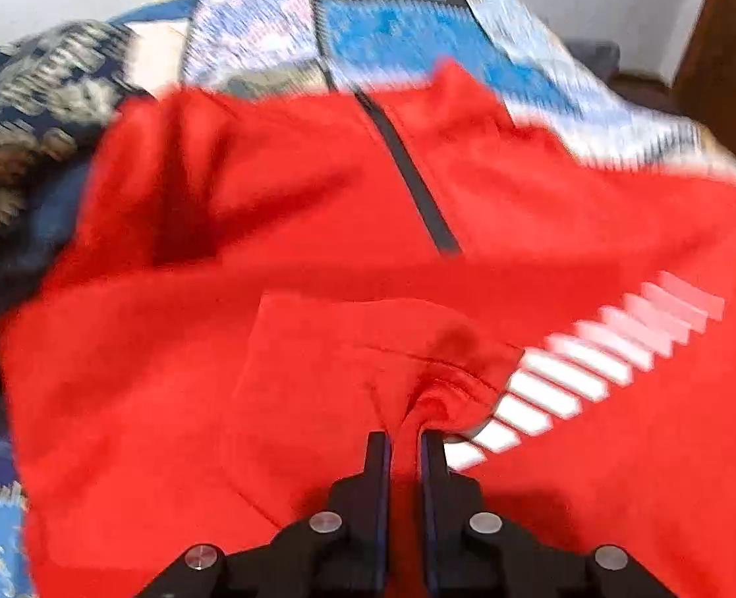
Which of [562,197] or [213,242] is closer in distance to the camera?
[213,242]

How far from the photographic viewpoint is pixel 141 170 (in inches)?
5.45

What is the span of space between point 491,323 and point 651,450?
0.083 meters

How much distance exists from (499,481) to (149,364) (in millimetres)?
137

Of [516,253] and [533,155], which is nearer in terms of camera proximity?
[516,253]

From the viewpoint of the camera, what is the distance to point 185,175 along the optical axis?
6.37 inches

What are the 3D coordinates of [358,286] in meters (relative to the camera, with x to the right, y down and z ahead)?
(-0.004, -0.005, 0.164)

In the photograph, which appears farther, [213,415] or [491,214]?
[491,214]

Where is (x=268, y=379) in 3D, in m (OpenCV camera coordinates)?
(-0.036, 0.028, 0.139)

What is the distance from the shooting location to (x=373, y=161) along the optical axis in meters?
0.211

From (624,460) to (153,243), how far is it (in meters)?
0.200

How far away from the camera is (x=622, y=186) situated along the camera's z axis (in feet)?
0.729

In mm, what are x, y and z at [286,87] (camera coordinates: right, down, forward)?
(-63, -159, 269)

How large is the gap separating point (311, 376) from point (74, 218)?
124mm

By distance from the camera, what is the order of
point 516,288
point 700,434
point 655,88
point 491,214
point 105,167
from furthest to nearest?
point 655,88, point 491,214, point 516,288, point 105,167, point 700,434

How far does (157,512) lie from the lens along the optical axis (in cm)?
12.2

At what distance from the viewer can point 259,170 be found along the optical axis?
18.7cm

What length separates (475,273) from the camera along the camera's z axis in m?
0.173

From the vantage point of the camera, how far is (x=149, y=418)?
13.9 centimetres

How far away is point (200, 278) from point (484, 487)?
12.8 centimetres

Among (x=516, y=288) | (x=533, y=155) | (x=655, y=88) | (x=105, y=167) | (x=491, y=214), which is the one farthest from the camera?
(x=655, y=88)

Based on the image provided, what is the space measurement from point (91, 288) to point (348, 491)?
5.03 inches

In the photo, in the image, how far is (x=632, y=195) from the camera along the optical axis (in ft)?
0.704
